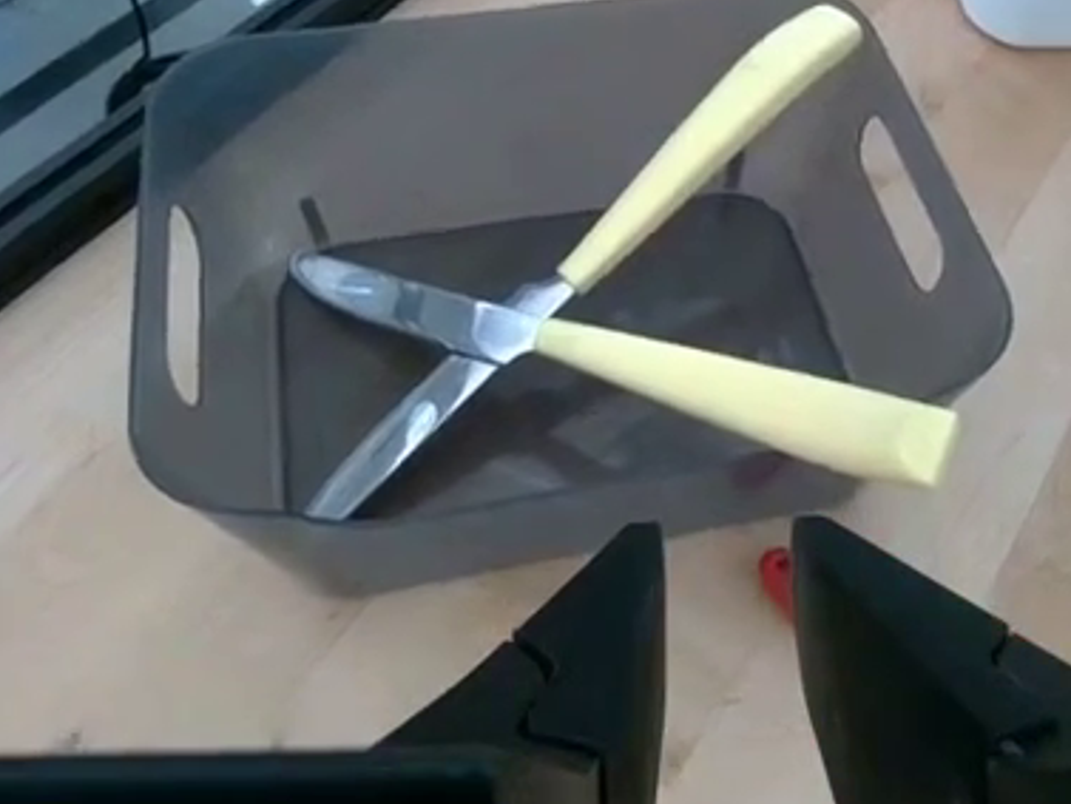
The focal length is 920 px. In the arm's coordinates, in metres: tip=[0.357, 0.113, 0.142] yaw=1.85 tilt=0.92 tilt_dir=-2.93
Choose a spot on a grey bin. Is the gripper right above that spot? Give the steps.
Grey bin: pixel (259, 484)
Spot straight below the gripper: (628, 776)
Error right in the image ≈ -0.103 m
Error up in the image ≈ 0.072 m
Image right, in the arm's axes = (cos(yaw), sin(yaw)) = (cos(1.85), sin(1.85)) = (-0.276, 0.961)
Image up, in the arm's axes = (-sin(yaw), cos(yaw)) = (-0.961, -0.276)
Move = error right × image right + error up × image up = -0.103 × (-0.276, 0.961) + 0.072 × (-0.961, -0.276) = (-0.041, -0.119) m
Target = tip + move = (0.357, 0.113) + (-0.041, -0.119) = (0.316, -0.006) m
Length of the move = √((-0.041)² + (-0.119)²) = 0.126 m
Lined up (within 0.02 m)? 0.126 ≥ 0.02, so no
